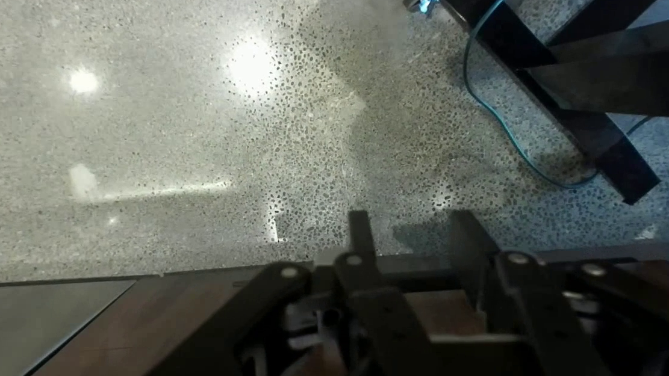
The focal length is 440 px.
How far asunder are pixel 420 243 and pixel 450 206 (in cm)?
11.1

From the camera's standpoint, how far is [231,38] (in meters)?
0.94

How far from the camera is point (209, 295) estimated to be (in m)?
0.86

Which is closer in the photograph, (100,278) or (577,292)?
(577,292)

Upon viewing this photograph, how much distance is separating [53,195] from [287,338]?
111.6 cm

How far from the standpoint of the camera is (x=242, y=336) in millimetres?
93

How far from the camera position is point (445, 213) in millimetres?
1009

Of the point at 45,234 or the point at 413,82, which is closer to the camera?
the point at 413,82

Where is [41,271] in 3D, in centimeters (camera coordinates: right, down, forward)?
(-71.1, 20.2, 107.5)

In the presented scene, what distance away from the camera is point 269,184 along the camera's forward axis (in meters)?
1.00

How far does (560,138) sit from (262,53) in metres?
0.67

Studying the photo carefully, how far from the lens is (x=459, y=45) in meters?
0.93

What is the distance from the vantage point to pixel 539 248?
40.28 inches

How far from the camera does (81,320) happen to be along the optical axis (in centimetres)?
80.4

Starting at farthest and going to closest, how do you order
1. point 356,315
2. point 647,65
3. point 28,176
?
point 28,176 → point 647,65 → point 356,315

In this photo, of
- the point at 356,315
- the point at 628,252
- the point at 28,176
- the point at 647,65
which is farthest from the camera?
the point at 28,176

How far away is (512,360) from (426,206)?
932 mm

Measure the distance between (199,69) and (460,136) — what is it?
59.1 cm

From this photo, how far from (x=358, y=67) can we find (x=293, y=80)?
143 mm

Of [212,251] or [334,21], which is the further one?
[212,251]

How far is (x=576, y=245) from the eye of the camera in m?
1.02

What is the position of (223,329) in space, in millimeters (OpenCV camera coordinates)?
(-24, 31, 96)

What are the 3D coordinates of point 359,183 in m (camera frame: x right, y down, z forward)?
(0.057, -0.010, 0.999)
